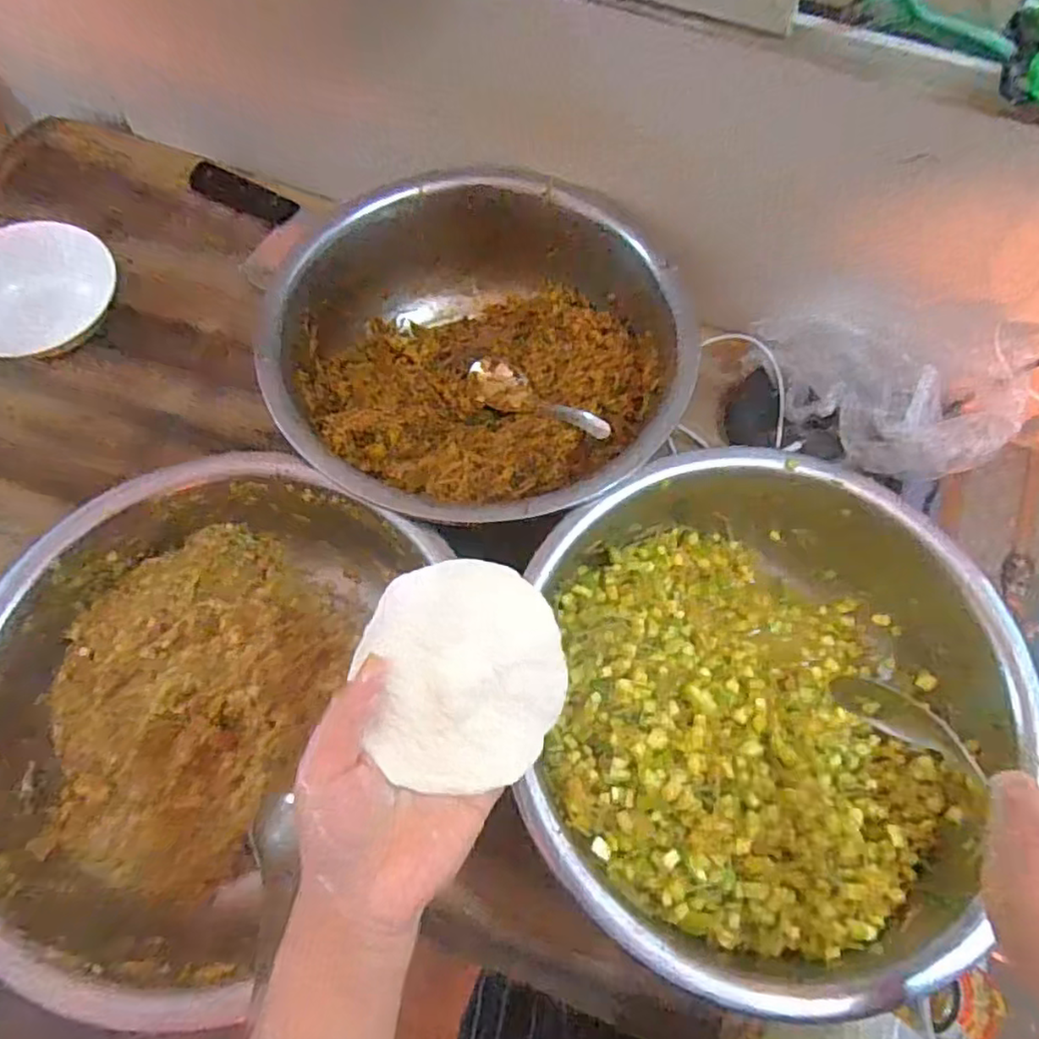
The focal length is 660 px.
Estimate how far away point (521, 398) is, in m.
0.586
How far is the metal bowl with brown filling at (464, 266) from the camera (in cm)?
58.0
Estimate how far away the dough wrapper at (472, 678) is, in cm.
32.1
